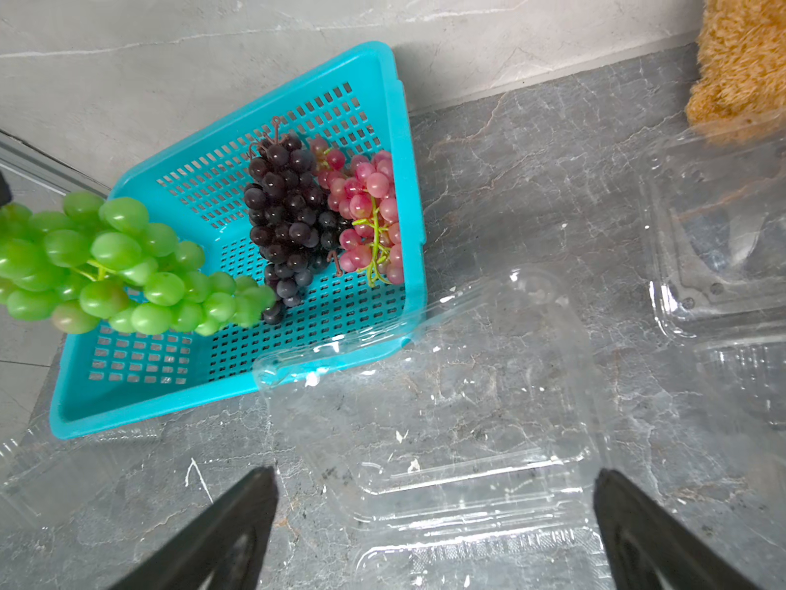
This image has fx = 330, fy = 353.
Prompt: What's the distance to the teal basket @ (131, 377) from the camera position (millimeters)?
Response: About 327 millimetres.

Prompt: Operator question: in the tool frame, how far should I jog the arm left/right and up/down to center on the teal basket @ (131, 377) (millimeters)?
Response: You'd move 307 millimetres left and 126 millimetres down.

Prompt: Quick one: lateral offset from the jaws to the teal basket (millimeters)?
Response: Something like 307 millimetres left.

